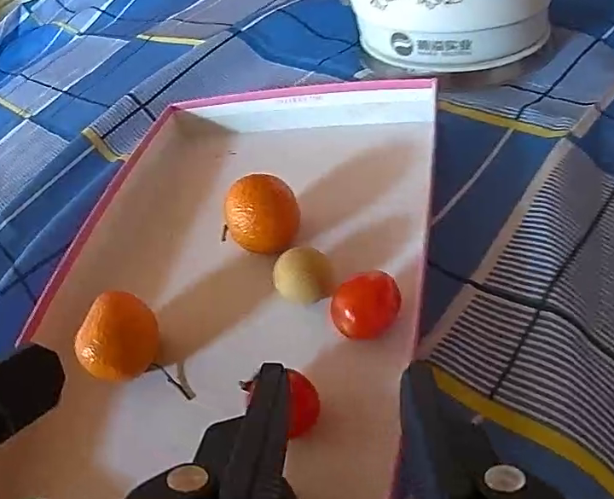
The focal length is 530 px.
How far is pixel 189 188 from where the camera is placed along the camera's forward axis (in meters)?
0.328

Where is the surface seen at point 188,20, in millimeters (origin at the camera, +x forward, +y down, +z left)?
(555, -263, 140)

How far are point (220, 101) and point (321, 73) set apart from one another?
9.1 cm

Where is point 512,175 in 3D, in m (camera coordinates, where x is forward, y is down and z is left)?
(0.261, -0.039, -0.108)

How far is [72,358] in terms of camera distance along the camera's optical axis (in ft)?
0.834

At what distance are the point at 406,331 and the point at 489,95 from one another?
0.606ft

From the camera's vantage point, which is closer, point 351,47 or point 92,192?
point 92,192

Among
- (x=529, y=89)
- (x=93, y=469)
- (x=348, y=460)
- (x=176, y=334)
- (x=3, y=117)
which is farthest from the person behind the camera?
(x=3, y=117)

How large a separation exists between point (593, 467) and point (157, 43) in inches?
21.68

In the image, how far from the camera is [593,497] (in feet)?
0.475

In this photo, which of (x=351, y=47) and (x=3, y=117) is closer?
(x=351, y=47)

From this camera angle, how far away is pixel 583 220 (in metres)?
0.225

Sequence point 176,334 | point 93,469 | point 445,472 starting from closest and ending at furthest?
point 445,472, point 93,469, point 176,334

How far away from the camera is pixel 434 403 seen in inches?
3.98

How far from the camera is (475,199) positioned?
0.868ft

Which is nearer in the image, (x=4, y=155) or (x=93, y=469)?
(x=93, y=469)

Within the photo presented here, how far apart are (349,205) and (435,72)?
129mm

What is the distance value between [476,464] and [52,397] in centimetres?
10.3

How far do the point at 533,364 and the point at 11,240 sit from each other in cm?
34.0

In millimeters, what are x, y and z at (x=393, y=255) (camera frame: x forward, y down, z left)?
(248, 3, -41)

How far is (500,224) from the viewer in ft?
0.799

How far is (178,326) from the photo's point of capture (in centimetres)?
25.3

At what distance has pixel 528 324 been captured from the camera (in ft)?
0.650
